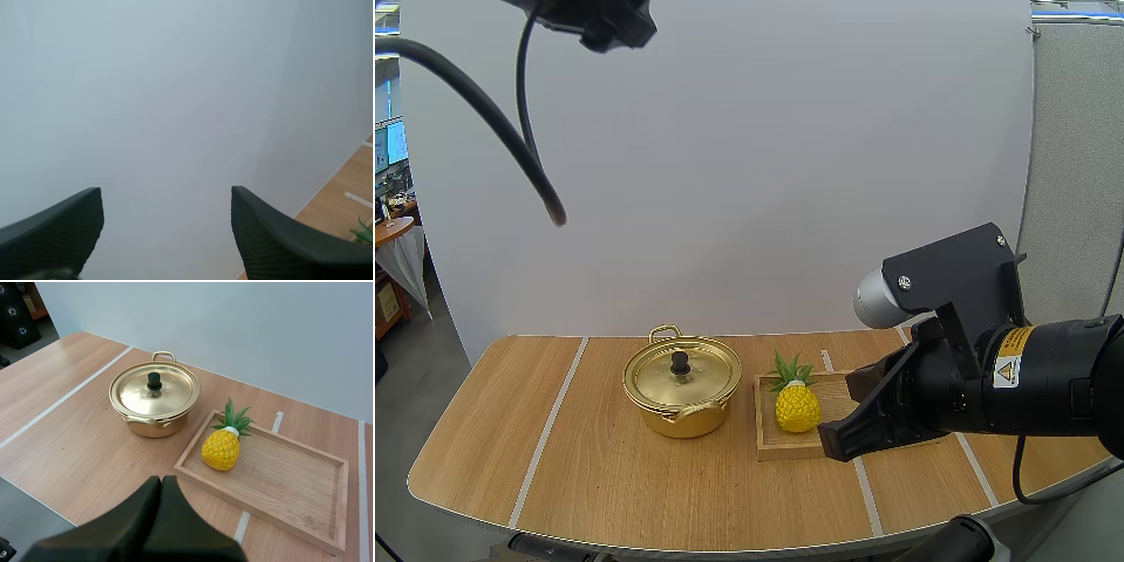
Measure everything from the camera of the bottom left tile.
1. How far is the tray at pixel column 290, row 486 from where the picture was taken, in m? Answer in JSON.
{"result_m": 0.37}
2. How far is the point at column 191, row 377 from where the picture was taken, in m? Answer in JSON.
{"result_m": 0.45}
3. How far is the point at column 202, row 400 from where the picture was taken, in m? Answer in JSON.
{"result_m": 0.52}
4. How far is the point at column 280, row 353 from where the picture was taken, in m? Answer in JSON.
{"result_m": 0.48}
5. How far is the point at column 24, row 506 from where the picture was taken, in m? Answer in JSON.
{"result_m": 1.03}
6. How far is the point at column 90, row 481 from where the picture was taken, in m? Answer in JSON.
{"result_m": 0.38}
